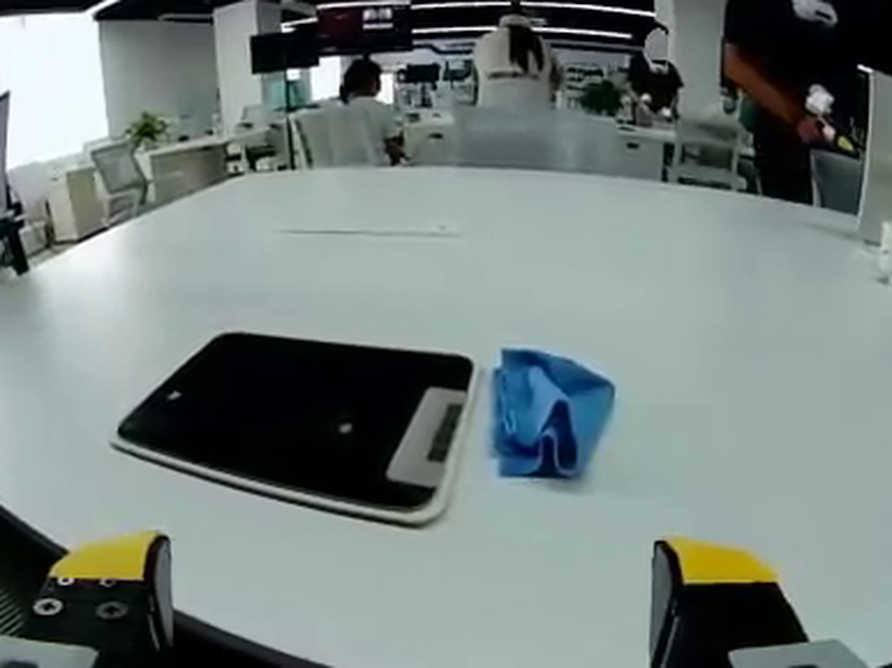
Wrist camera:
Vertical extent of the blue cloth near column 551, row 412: 4.4 cm.
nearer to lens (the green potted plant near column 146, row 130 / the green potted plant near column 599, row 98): The green potted plant near column 599, row 98.
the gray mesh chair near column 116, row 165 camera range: 293.7 cm.
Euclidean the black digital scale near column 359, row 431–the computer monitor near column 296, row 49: 437.2 cm.
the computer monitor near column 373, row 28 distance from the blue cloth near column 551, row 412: 321.8 cm.
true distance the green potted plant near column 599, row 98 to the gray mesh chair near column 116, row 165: 349.0 cm.
